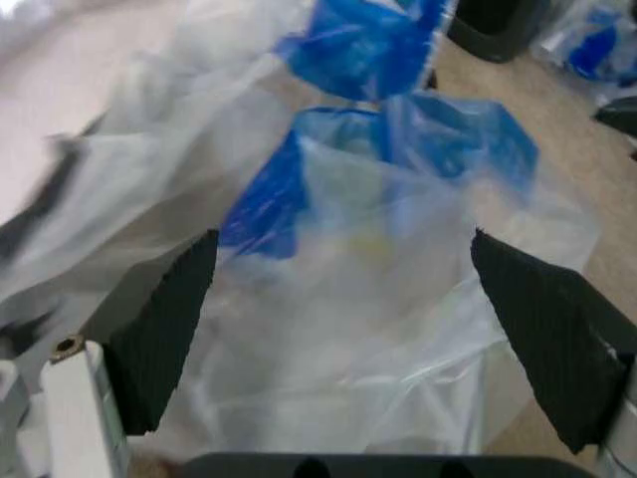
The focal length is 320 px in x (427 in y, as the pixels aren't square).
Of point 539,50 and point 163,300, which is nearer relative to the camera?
point 163,300

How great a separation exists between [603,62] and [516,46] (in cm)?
14.5

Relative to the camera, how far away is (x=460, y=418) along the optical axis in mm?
383

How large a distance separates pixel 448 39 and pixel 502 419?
55.6 centimetres

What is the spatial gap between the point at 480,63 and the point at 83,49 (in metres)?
0.67

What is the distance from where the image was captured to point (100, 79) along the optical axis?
37.3 centimetres

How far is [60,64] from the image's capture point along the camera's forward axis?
1.102 ft

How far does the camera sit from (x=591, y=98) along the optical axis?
622mm

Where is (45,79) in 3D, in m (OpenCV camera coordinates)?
(-0.284, -0.127, 0.332)

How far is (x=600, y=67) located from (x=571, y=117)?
0.08 meters

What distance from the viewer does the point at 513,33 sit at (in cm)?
61.5

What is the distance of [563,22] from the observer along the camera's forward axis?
61.1 centimetres

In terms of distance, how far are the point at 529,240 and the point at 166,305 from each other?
1.774 feet

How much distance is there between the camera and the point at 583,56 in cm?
59.4

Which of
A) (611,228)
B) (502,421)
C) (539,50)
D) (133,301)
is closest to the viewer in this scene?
(133,301)

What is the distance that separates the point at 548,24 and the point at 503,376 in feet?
1.81

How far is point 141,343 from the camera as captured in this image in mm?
74

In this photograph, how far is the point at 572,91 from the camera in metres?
0.63

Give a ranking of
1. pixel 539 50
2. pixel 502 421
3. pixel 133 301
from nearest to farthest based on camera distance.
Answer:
pixel 133 301 → pixel 502 421 → pixel 539 50

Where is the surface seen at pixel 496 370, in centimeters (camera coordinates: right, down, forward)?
(22.7, 12.3, 40.7)

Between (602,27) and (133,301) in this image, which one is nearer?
(133,301)

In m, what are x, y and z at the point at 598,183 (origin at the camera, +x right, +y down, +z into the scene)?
(0.478, -0.074, 0.542)

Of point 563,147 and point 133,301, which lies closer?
point 133,301
